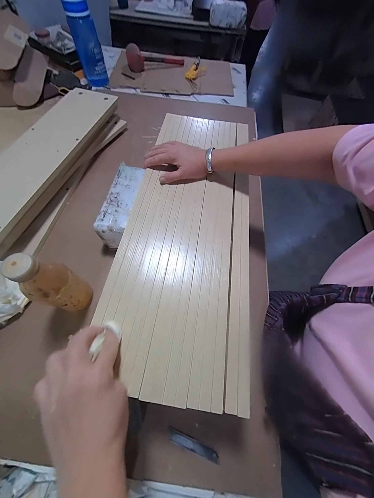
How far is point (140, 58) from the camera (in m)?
0.968
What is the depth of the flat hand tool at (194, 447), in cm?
33.3
